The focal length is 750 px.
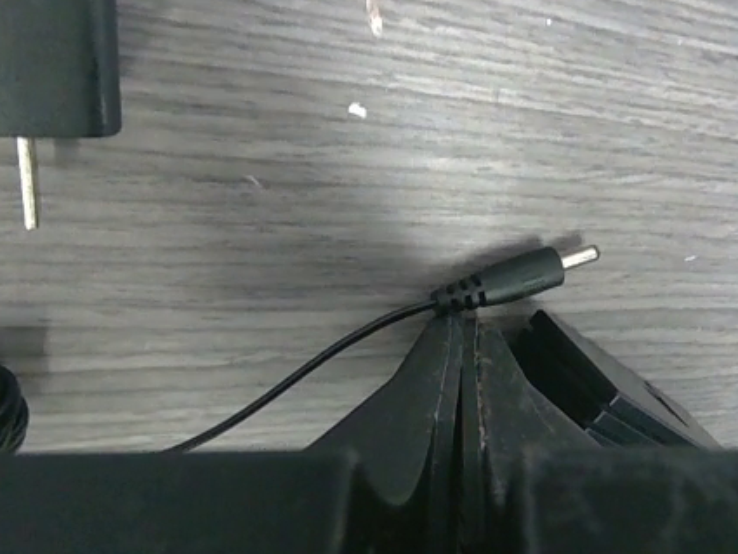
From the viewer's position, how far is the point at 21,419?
121 millimetres

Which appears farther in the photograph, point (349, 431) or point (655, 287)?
point (655, 287)

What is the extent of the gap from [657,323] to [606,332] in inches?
0.56

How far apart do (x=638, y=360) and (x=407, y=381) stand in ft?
0.288

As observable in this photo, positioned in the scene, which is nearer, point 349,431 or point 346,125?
point 349,431

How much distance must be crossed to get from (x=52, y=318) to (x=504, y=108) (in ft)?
0.272

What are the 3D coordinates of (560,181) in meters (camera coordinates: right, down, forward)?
(0.038, -0.019, 0.143)

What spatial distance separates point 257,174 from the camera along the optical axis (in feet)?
0.412

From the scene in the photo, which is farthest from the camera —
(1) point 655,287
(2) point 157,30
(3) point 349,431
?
(1) point 655,287

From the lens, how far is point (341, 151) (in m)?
0.128

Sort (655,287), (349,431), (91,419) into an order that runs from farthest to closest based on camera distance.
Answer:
(655,287) → (91,419) → (349,431)

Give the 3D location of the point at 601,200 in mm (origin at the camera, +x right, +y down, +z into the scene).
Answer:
(48, -16, 148)

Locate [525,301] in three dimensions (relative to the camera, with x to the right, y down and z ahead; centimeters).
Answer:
(3.3, 0.5, 15.4)

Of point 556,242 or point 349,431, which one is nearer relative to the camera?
point 349,431

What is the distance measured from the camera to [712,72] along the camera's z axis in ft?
0.466

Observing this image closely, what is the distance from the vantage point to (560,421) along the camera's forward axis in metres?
0.090

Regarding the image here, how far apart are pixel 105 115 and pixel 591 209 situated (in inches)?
3.74

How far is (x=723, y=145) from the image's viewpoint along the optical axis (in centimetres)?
15.1

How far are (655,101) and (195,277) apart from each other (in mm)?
93

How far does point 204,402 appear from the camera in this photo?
143mm

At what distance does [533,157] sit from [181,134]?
0.207 ft

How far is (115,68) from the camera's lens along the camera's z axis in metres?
0.092

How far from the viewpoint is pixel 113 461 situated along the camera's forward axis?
37 millimetres
